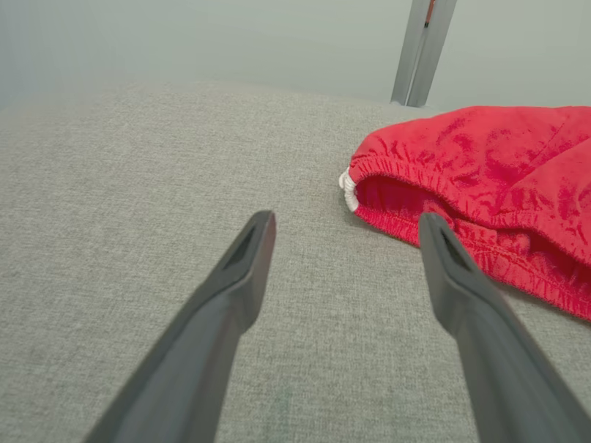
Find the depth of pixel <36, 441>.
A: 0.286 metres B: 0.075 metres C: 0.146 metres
C
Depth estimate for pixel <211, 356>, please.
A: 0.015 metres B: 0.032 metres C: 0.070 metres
C
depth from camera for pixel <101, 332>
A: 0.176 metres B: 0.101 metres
A
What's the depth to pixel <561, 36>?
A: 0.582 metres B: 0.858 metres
A
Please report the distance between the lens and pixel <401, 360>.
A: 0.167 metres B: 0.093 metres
A
